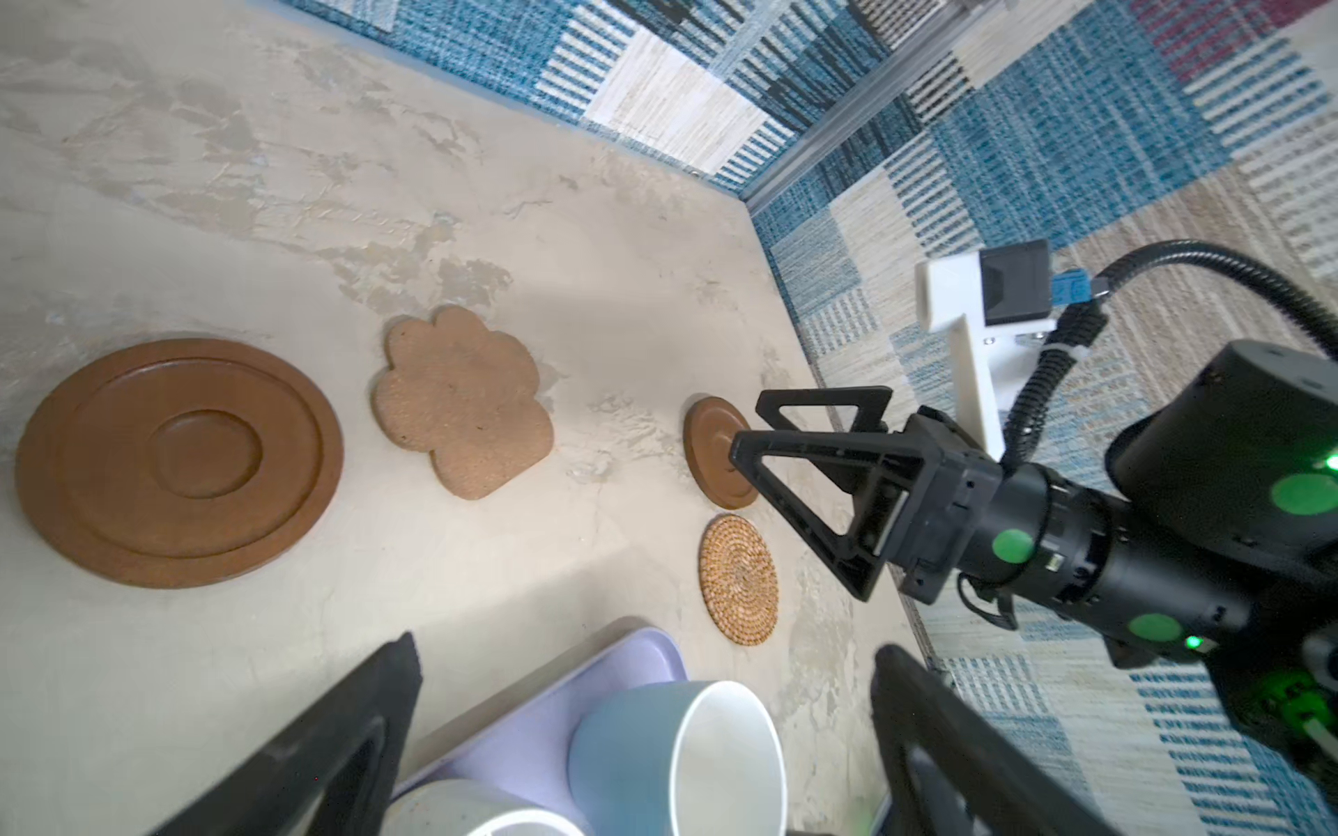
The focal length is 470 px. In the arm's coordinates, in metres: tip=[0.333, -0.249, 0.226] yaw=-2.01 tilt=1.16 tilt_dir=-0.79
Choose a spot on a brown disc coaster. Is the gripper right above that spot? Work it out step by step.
Brown disc coaster: at (178, 465)
Where the gripper would land: (372, 704)
Gap right in the image ≈ -0.108 m
Gap up in the image ≈ 0.085 m
Image right, in the arm's axes = (cos(yaw), sin(yaw)) = (cos(-2.01), sin(-2.01)) = (-0.425, -0.905)
Image up, in the arm's axes = (-sin(yaw), cos(yaw)) = (0.905, -0.425)
Move = gap right × image right + gap up × image up = -0.108 × (-0.425, -0.905) + 0.085 × (0.905, -0.425) = (0.123, 0.062) m
New position = tip + move = (0.333, -0.249) + (0.123, 0.062) = (0.456, -0.187) m
Length of the move = √(0.123² + 0.062²) = 0.138 m
Lined up (within 0.02 m)? 0.138 ≥ 0.02, so no
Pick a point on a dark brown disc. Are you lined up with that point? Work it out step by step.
Dark brown disc: at (713, 422)
Where the gripper would land: (372, 704)
Gap right in the image ≈ 0.251 m
Gap up in the image ≈ 0.234 m
Image right, in the arm's axes = (cos(yaw), sin(yaw)) = (cos(-2.01), sin(-2.01)) = (-0.425, -0.905)
Image up, in the arm's axes = (-sin(yaw), cos(yaw)) = (0.905, -0.425)
Move = gap right × image right + gap up × image up = 0.251 × (-0.425, -0.905) + 0.234 × (0.905, -0.425) = (0.105, -0.327) m
New position = tip + move = (0.333, -0.249) + (0.105, -0.327) = (0.438, -0.576) m
Length of the move = √(0.105² + (-0.327)²) = 0.343 m
Lined up (within 0.02 m)? 0.343 ≥ 0.02, so no
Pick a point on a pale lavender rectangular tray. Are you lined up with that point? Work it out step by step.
Pale lavender rectangular tray: at (513, 756)
Where the gripper would land: (372, 704)
Gap right in the image ≈ 0.078 m
Gap up in the image ≈ -0.023 m
Image right, in the arm's axes = (cos(yaw), sin(yaw)) = (cos(-2.01), sin(-2.01)) = (-0.425, -0.905)
Image up, in the arm's axes = (-sin(yaw), cos(yaw)) = (0.905, -0.425)
Move = gap right × image right + gap up × image up = 0.078 × (-0.425, -0.905) + (-0.023) × (0.905, -0.425) = (-0.054, -0.061) m
New position = tip + move = (0.333, -0.249) + (-0.054, -0.061) = (0.279, -0.310) m
Length of the move = √((-0.054)² + (-0.061)²) = 0.081 m
Lined up (within 0.02 m)? 0.081 ≥ 0.02, so no
